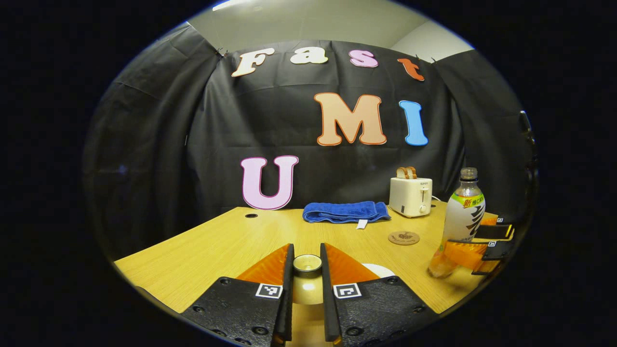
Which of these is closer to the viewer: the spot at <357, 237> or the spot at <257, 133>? the spot at <357, 237>
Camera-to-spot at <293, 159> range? 30.0 inches
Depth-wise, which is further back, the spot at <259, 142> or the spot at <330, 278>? the spot at <259, 142>
